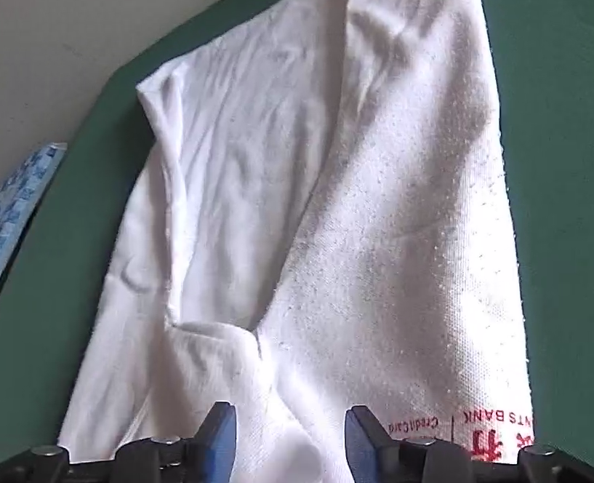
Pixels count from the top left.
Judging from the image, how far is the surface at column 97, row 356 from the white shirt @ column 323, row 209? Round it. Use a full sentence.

The Euclidean distance from the surface at column 97, row 356 to the white shirt @ column 323, row 209 measures 15 centimeters.

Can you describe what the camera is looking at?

A creased white cloth item, possibly a garment, is spread over a dark green surface, with some red printing near its lower right corner. Two dark gripper fingers reach in from the bottom of the view. Part of a blue patterned object shows at the left edge, and there is a plain greyish area in the upper left.

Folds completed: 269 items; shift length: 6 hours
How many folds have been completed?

The number of folds completed is 269 items.

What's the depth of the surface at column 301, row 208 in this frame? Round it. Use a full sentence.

The surface at column 301, row 208 is at a depth of 27 centimeters.

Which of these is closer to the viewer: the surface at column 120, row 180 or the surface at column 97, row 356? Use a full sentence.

Of the surface at column 97, row 356 and the surface at column 120, row 180, the one nearer the lens is the surface at column 97, row 356.

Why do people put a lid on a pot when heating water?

A lid keeps heat in, so the water boils faster.

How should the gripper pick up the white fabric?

Gently pinch a raised fold.

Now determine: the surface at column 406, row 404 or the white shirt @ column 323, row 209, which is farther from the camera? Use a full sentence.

Of the surface at column 406, row 404 and the white shirt @ column 323, row 209, the one sitting further away is the white shirt @ column 323, row 209.

